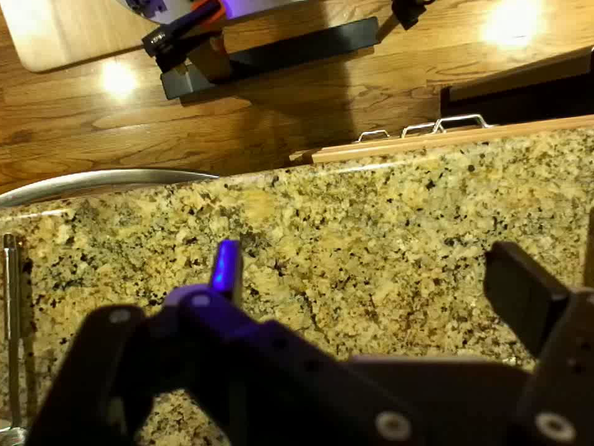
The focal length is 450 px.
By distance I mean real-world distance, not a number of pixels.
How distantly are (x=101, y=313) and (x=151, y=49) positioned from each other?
492 millimetres

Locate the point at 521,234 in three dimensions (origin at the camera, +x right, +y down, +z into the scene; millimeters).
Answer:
(301, 15, 620)

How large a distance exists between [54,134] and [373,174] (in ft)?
4.064

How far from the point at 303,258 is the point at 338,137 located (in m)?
0.985

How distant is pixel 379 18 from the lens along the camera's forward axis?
57.26 inches

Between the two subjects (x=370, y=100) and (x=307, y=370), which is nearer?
(x=307, y=370)

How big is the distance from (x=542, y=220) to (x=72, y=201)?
2.031ft

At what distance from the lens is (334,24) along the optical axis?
1446 mm

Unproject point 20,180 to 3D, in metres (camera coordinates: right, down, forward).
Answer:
(-0.901, -0.138, 1.448)

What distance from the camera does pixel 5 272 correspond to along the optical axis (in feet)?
1.825

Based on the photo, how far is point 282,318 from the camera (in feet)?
1.997

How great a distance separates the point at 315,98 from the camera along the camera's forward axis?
1.488 meters

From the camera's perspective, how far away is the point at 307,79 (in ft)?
4.842

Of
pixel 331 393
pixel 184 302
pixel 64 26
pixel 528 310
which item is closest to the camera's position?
pixel 331 393

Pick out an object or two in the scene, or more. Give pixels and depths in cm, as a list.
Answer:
- granite counter [328, 204]: 59.0 cm

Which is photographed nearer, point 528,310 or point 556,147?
point 528,310

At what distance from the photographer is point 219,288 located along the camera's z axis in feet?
0.412

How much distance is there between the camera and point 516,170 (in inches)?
23.84
